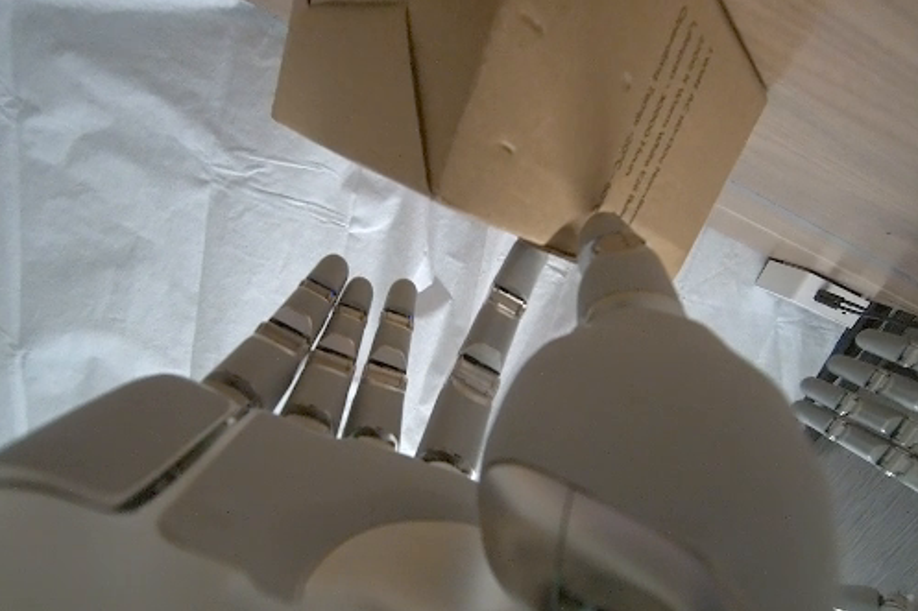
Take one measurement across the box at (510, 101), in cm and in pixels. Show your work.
Physical size ≈ 18.4 cm
Edge pixels: (284, 60), (743, 144)
Apparent size = √((743 − 284)² + (144 − 60)²) = 467 px
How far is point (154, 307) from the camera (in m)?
0.579
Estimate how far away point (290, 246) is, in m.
0.570
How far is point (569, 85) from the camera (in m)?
0.105
